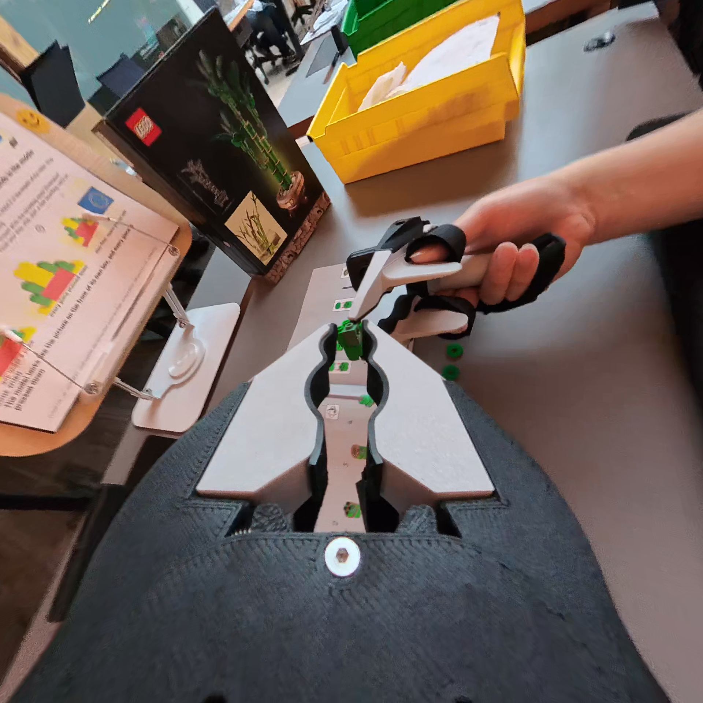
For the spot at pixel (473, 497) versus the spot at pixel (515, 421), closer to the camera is the spot at pixel (473, 497).
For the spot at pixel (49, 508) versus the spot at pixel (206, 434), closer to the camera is the spot at pixel (206, 434).
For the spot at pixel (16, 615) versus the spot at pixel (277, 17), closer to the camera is the spot at pixel (16, 615).
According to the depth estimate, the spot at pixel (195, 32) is 0.323 metres from the camera.
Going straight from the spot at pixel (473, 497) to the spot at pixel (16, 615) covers 2.487 metres.
